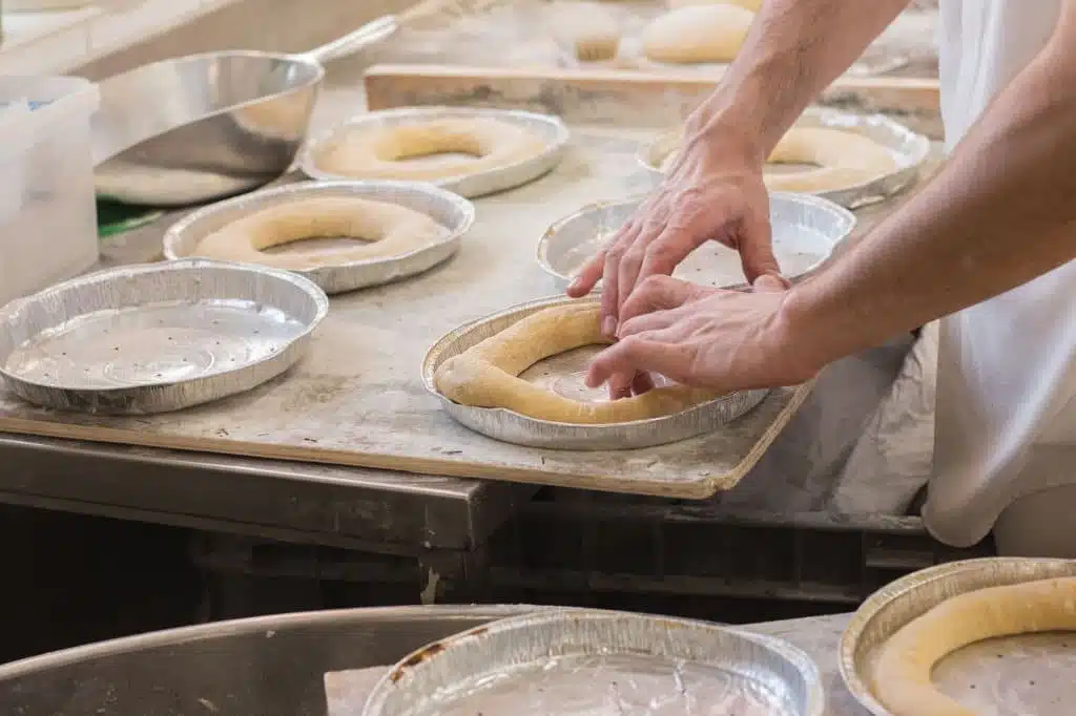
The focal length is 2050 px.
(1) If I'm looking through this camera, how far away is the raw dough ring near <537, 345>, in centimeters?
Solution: 165.2 cm
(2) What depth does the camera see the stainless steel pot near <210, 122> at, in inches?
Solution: 76.9 in
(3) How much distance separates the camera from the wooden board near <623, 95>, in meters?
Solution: 2.290 m
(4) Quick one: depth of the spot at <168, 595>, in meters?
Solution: 1.894 m
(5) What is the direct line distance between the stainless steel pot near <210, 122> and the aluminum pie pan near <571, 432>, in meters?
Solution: 0.636 m
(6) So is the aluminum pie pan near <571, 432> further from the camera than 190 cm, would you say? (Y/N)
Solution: N
